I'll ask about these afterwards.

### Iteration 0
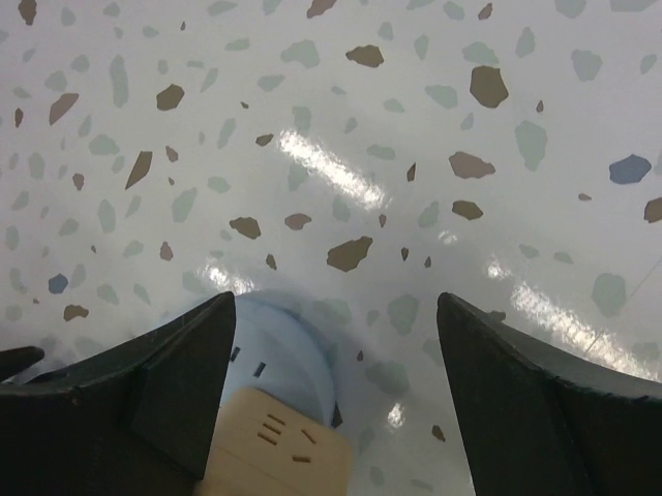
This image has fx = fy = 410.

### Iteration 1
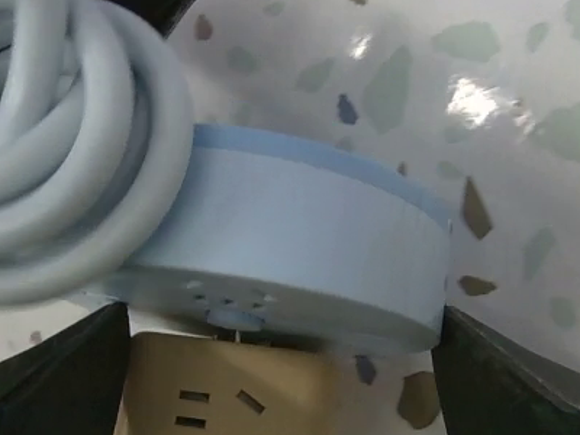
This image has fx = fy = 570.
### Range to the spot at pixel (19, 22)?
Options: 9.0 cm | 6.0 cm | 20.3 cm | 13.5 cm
9.0 cm

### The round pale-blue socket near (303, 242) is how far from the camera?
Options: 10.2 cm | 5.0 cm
10.2 cm

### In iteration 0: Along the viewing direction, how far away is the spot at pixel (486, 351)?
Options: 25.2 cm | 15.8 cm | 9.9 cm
9.9 cm

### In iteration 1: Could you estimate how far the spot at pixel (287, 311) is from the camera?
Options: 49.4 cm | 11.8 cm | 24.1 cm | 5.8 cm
11.8 cm

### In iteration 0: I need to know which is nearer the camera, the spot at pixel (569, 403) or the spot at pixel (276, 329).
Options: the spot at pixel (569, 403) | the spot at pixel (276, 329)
the spot at pixel (569, 403)

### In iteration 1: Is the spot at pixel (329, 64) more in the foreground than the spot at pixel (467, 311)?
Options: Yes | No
No

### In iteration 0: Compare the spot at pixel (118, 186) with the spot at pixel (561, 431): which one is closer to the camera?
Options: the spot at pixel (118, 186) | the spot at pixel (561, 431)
the spot at pixel (561, 431)

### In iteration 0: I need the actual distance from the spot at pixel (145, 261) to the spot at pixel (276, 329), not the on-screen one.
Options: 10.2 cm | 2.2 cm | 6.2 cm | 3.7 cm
10.2 cm

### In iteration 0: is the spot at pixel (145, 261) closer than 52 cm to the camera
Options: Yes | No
Yes

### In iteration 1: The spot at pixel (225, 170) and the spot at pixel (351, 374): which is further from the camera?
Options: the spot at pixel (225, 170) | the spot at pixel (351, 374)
the spot at pixel (351, 374)

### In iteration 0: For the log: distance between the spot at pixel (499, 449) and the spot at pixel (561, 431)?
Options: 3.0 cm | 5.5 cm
3.0 cm

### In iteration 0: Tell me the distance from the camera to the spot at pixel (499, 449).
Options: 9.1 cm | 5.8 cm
9.1 cm

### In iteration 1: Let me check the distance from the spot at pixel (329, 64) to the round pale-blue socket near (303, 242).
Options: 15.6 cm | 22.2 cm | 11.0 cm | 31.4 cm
11.0 cm

